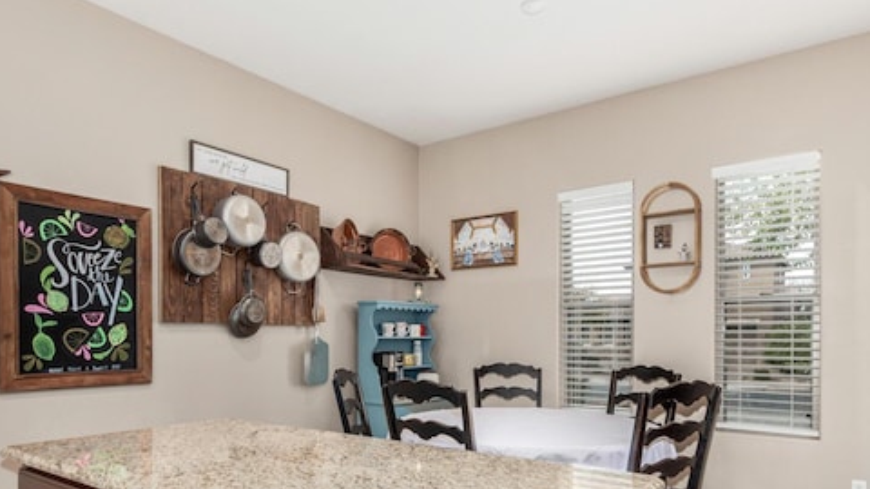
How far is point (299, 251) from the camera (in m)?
4.12
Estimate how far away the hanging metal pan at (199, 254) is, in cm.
346.5
